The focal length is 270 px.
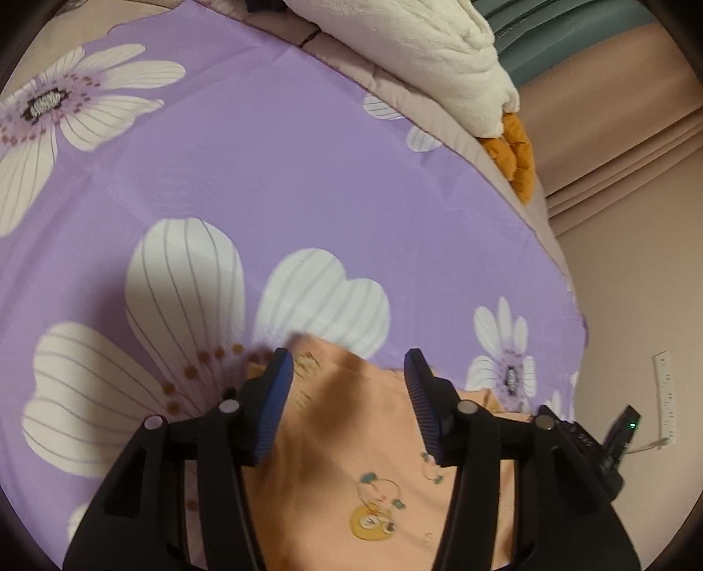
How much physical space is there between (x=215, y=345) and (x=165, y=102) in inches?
7.44

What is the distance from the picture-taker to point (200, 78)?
0.529ft

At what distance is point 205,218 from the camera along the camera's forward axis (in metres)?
0.136

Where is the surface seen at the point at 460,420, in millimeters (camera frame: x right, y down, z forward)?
(34, 42, 73)

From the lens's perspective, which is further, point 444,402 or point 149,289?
point 149,289

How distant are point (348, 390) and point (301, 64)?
0.360 m

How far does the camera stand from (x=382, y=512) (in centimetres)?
12.5

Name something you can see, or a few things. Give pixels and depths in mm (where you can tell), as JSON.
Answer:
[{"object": "white plush toy", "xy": [439, 57]}, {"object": "small peach garment", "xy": [351, 421], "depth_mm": 145}, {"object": "purple flowered bedspread", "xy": [273, 175], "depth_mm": 179}]

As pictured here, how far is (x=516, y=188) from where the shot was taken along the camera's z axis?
553mm

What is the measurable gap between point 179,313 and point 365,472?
5.36 inches

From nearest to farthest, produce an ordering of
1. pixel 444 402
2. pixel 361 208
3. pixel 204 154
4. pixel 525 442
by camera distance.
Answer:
pixel 525 442, pixel 444 402, pixel 204 154, pixel 361 208

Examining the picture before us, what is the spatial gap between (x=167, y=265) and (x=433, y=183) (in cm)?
32.9

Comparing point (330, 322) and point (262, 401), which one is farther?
point (330, 322)

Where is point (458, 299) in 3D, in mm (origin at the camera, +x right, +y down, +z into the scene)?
(116, 13, 278)

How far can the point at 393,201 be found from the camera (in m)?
0.261

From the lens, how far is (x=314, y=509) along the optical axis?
10.6cm

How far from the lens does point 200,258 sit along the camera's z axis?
12.7 cm

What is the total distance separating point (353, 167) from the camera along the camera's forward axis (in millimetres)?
241
